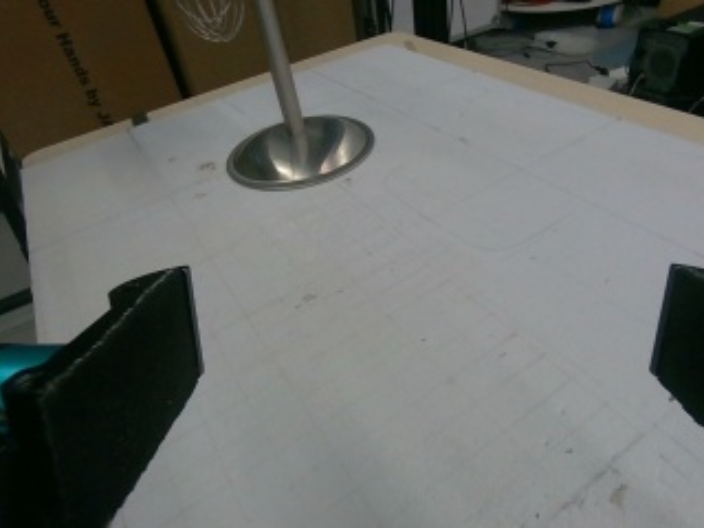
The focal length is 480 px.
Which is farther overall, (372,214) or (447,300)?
(372,214)

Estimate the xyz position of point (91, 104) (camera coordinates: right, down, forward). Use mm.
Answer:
(-949, -582, 1778)

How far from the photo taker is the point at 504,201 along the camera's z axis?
14.19 inches

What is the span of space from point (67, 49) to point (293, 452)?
1.897 meters

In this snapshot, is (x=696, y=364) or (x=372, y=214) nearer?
(x=696, y=364)

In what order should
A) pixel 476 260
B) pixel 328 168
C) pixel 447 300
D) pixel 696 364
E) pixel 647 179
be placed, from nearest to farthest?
pixel 696 364 → pixel 447 300 → pixel 476 260 → pixel 647 179 → pixel 328 168

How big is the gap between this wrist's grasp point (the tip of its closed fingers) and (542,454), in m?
0.145

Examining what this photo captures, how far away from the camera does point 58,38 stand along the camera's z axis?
5.351ft

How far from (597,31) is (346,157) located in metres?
2.847

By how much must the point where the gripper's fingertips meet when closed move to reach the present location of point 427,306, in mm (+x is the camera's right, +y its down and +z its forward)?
(32, 20, 177)

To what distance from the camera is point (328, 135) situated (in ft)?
1.557

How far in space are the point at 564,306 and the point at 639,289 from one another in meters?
0.047

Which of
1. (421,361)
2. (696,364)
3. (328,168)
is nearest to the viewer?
(696,364)

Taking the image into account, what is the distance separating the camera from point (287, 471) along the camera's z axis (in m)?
0.224

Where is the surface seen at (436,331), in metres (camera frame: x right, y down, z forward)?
(0.049, 0.039, 0.274)

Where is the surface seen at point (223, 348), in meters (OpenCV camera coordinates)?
(-0.077, 0.051, 0.290)

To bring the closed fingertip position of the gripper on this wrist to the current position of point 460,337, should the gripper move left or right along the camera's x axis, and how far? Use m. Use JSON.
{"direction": "right", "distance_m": 0.048}

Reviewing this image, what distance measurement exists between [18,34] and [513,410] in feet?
6.352

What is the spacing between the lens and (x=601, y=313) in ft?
0.864

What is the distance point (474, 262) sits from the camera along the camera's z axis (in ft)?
1.028

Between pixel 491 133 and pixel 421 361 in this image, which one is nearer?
pixel 421 361

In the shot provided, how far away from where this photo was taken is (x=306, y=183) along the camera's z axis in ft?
1.391

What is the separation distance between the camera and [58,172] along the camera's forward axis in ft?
1.732

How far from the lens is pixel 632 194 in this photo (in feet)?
1.121

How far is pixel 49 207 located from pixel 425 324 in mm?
393

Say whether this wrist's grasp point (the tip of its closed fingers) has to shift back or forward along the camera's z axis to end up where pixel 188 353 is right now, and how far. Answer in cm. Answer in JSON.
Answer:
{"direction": "back", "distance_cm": 2.2}

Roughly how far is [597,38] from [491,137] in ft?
8.752
